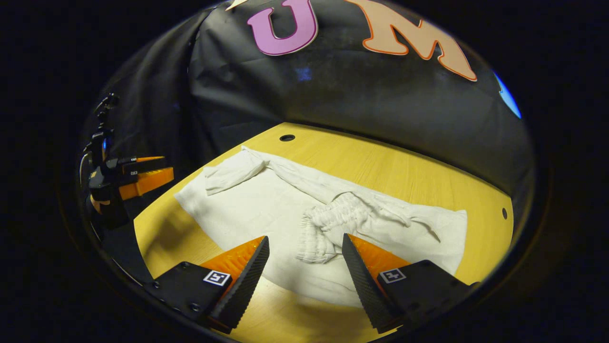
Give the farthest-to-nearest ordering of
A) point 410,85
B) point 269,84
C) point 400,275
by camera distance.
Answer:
point 269,84 → point 410,85 → point 400,275

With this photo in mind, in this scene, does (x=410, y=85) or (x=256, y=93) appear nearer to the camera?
(x=410, y=85)

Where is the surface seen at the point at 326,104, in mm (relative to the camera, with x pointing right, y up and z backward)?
(82, 311, -526)

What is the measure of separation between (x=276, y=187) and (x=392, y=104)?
46.2cm

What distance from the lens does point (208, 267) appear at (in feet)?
0.251

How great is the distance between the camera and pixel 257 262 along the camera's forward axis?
105 mm

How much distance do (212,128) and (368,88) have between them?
2.831ft

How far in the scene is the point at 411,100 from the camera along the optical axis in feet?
1.073

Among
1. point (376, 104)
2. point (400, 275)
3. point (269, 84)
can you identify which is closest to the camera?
point (400, 275)

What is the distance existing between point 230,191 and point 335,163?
0.352 m

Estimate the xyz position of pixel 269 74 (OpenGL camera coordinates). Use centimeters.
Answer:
(-15.1, 48.4, -50.1)

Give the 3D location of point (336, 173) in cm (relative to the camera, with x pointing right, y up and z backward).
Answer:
(9.7, 0.8, -47.1)

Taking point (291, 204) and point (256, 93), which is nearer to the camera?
point (291, 204)

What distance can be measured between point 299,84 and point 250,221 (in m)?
0.558

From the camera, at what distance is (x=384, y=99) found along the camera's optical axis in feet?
1.256

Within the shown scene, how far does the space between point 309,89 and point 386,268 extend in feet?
2.017

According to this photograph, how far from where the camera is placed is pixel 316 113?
23.40 inches

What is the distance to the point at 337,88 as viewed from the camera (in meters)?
0.440

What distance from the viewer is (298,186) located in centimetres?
39.0

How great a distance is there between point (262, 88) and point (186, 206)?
62.7 cm

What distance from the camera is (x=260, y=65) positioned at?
47.1 cm

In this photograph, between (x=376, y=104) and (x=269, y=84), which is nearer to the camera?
(x=376, y=104)

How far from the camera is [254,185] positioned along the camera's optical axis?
1.343ft
